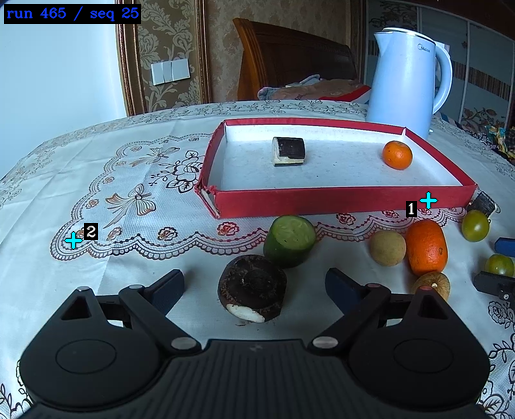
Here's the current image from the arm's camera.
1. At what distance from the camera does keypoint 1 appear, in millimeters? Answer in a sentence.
From where the picture was taken, keypoint 1 is about 208 millimetres away.
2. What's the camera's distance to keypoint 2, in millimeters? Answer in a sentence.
The estimated depth of keypoint 2 from the camera is 188 millimetres.
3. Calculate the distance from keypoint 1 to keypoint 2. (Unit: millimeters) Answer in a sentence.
In the real scene, keypoint 1 and keypoint 2 are separated by 366 millimetres, point to point.
